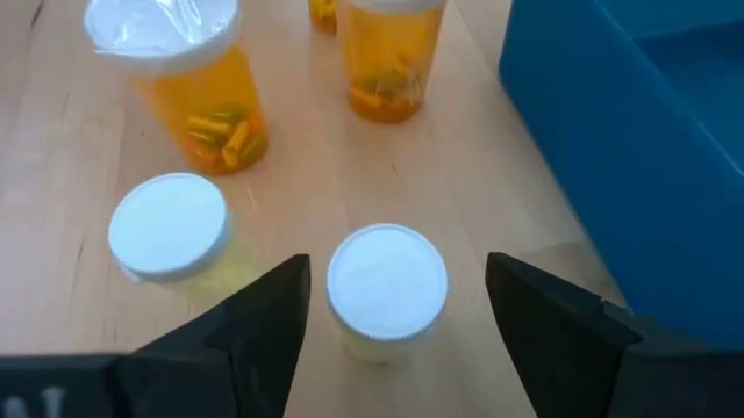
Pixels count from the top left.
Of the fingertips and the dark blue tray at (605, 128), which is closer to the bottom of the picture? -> the fingertips
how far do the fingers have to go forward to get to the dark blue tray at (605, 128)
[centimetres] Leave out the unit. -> 3.8
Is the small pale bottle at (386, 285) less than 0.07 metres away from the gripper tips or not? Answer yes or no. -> yes
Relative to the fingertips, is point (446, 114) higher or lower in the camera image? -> higher
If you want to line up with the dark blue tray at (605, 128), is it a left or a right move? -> right
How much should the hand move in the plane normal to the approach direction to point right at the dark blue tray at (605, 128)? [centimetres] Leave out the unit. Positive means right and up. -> 7.2, 3.6
